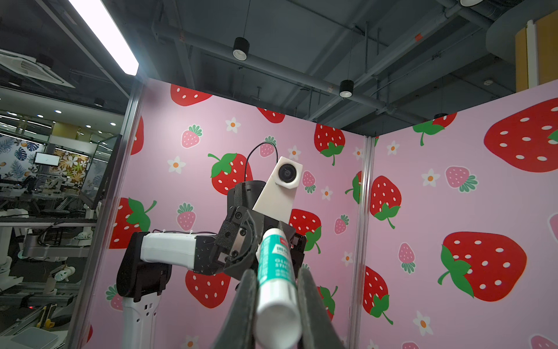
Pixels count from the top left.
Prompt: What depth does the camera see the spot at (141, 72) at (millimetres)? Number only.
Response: 672

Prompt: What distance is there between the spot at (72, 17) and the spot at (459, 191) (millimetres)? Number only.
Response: 1053

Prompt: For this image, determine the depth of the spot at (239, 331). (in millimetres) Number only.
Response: 62

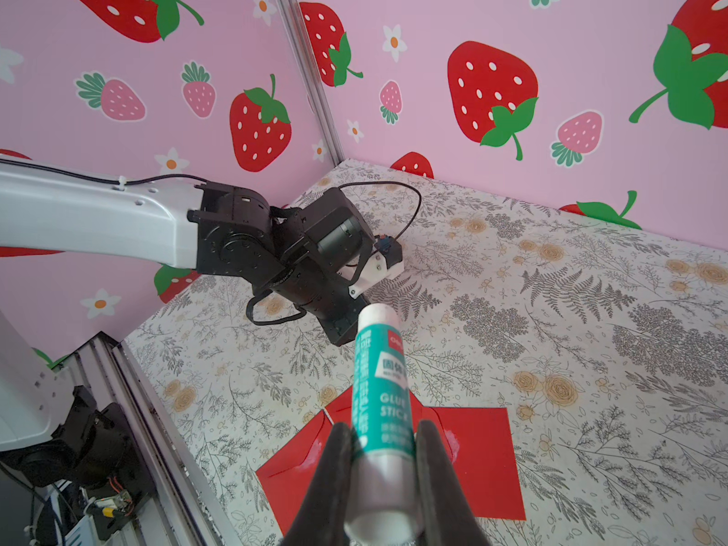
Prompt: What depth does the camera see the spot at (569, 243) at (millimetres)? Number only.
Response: 515

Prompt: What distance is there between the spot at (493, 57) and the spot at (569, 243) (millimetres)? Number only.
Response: 324

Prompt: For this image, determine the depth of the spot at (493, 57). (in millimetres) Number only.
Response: 496

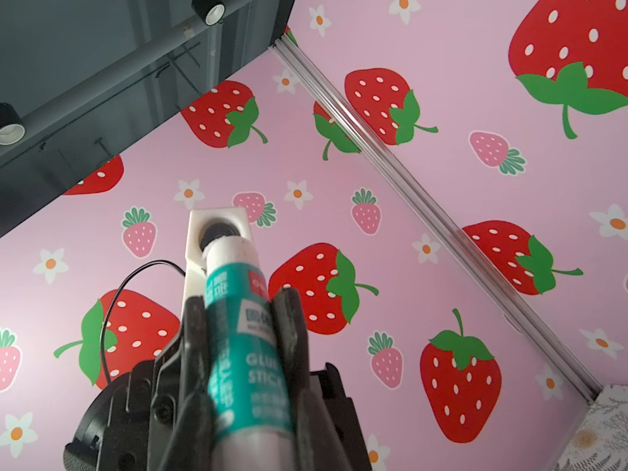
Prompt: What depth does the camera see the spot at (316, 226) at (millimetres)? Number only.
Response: 835

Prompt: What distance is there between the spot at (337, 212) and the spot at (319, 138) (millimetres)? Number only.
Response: 164

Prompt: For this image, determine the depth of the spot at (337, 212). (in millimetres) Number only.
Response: 855

